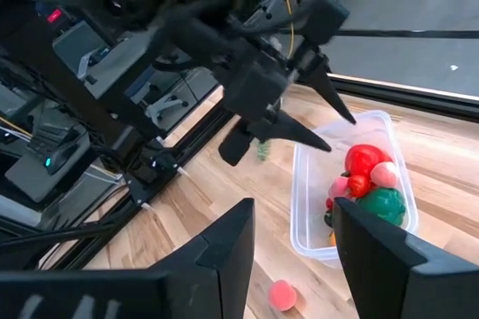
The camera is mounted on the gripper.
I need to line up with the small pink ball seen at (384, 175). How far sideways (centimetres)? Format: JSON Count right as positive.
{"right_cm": 11.3}
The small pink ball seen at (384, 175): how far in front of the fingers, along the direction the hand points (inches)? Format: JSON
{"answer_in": 7.7}
